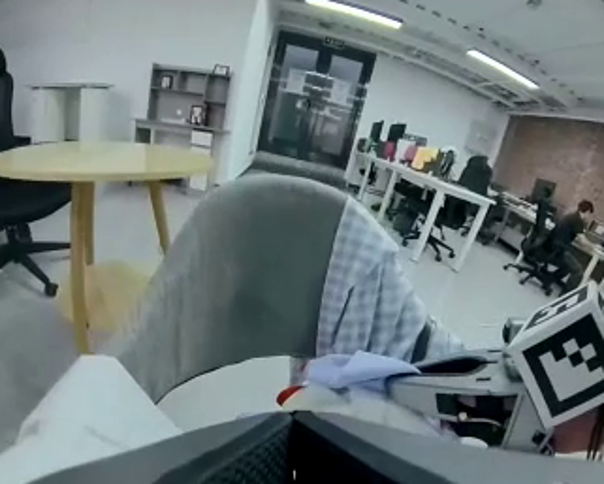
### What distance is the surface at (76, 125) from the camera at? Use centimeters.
267 centimeters

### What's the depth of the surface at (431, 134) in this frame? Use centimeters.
496 centimeters

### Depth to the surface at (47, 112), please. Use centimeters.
231 centimeters

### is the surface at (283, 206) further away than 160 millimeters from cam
yes

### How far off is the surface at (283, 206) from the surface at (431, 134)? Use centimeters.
554 centimeters

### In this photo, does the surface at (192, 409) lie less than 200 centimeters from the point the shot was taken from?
yes

